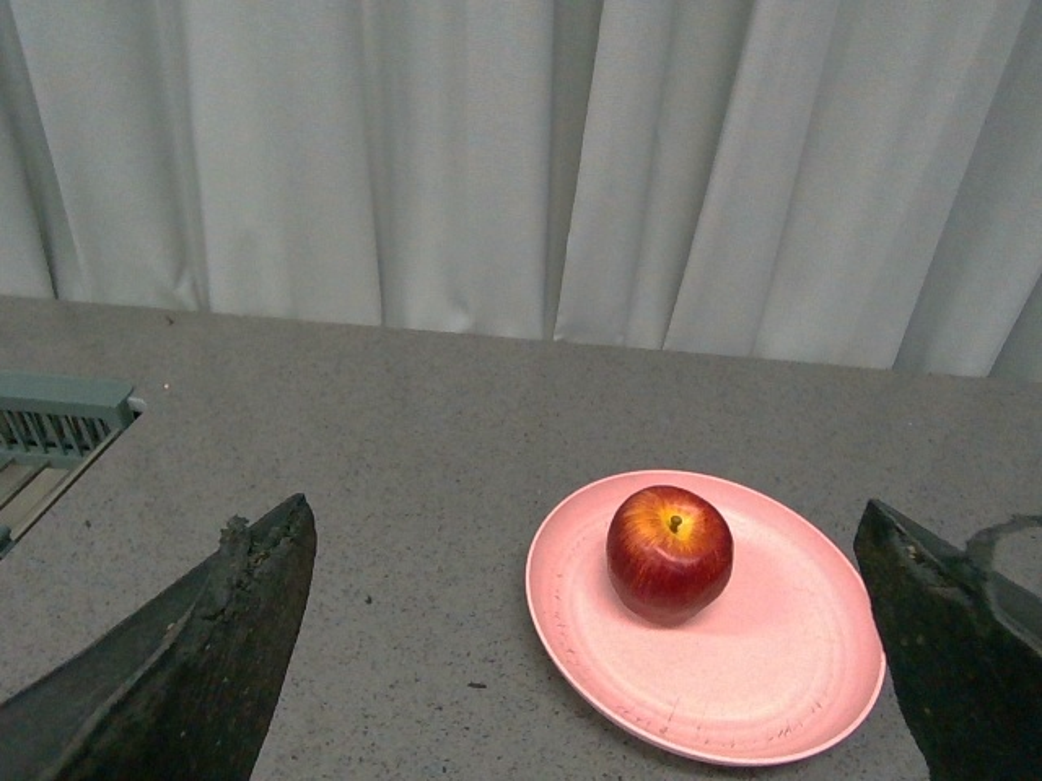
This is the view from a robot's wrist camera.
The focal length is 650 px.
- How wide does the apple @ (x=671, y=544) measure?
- around 0.079 m
